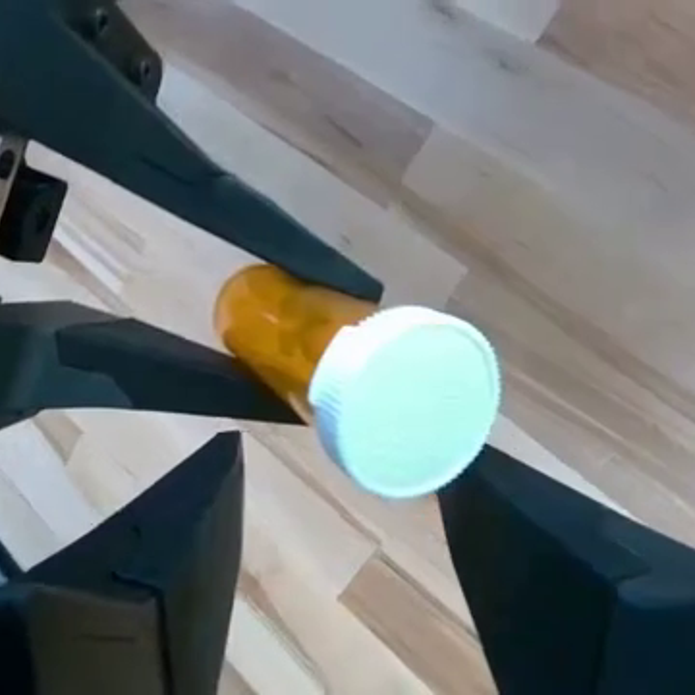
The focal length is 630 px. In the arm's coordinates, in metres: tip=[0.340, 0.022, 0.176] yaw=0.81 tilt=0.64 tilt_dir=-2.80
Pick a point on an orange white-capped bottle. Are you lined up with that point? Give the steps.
Orange white-capped bottle: pixel (383, 373)
Spot straight below the gripper: (555, 361)
Gap right in the picture: about 0.012 m, after correcting for the viewing angle (in raw pixels, the point is left of the landing spot)
Gap up in the picture: about 0.016 m
Picture right, in the arm's axes = (cos(yaw), sin(yaw)) = (cos(0.81), sin(0.81)) = (0.689, 0.724)
Picture up, in the arm's axes = (-sin(yaw), cos(yaw)) = (-0.724, 0.689)
Move = gap right * picture right + gap up * picture up = 0.012 * (0.689, 0.724) + 0.016 * (-0.724, 0.689) = (-0.003, 0.020) m
Goal = tip + move = (0.340, 0.022) + (-0.003, 0.020) = (0.337, 0.042) m
Length of the move = sqrt((-0.003)^2 + 0.020^2) = 0.02022 m
Lined up (within 0.02 m)? 0.02022 >= 0.02, so no
